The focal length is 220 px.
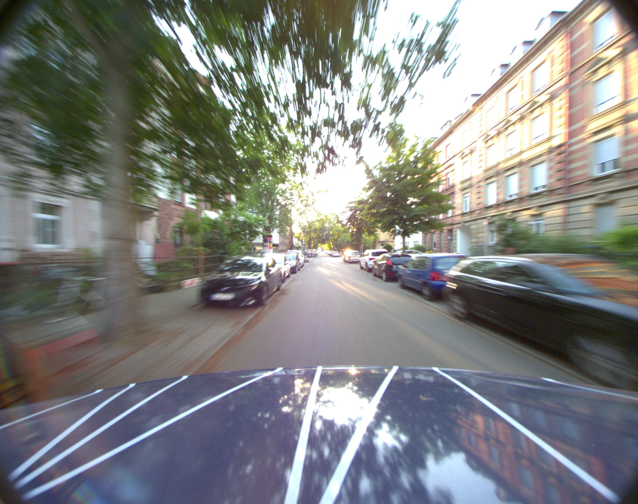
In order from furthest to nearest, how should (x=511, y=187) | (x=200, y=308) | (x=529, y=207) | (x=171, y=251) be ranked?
1. (x=511, y=187)
2. (x=529, y=207)
3. (x=171, y=251)
4. (x=200, y=308)

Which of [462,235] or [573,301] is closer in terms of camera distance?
[573,301]

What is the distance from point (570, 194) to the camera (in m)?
13.9

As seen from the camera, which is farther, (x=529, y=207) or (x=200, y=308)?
(x=529, y=207)

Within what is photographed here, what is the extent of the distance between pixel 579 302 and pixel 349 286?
7485 millimetres

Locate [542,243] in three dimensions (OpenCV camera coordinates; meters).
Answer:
(9.43, -0.45, 9.49)

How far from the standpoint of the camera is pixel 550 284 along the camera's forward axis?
159 inches

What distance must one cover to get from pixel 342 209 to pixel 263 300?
27.0 m

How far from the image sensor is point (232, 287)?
18.9ft

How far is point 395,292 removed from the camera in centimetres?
931

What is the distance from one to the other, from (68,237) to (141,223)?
4531 millimetres

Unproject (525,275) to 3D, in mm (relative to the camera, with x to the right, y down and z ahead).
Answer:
(3347, 343, 3647)

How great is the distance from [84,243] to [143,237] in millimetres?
3899

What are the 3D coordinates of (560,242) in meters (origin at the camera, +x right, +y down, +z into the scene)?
(9.29, -0.47, 8.67)

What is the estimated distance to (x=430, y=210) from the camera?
12.9m

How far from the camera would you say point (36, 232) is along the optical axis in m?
8.90

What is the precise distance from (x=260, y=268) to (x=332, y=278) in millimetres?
6109

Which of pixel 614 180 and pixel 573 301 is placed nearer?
pixel 573 301

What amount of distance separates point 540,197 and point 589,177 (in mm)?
2824

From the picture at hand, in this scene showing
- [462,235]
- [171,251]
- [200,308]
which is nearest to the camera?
[200,308]

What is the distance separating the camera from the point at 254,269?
29.2 feet

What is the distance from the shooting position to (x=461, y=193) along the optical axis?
969 inches

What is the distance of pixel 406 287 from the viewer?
8349 millimetres
